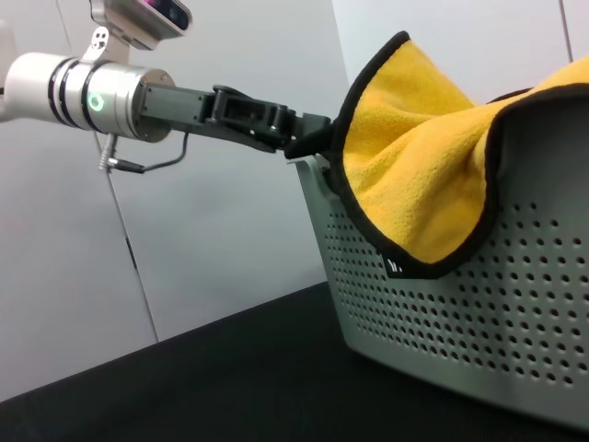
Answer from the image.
Looking at this photo, is the spot at [357, 296] farther from the camera than the spot at [81, 216]?
=> No
Length of the straight line joining the spot at [81, 216] and the spot at [109, 221]? A rough figure will do.
=> 3 cm
Is the spot at [262, 36] or the spot at [236, 378] the nearer one?
=> The spot at [236, 378]
Tell me which of the spot at [109, 221] and the spot at [525, 356] is more distant from the lens.
=> The spot at [109, 221]
For this image, determine the depth of the spot at [556, 86]. A rough figure will do.
=> 27 cm
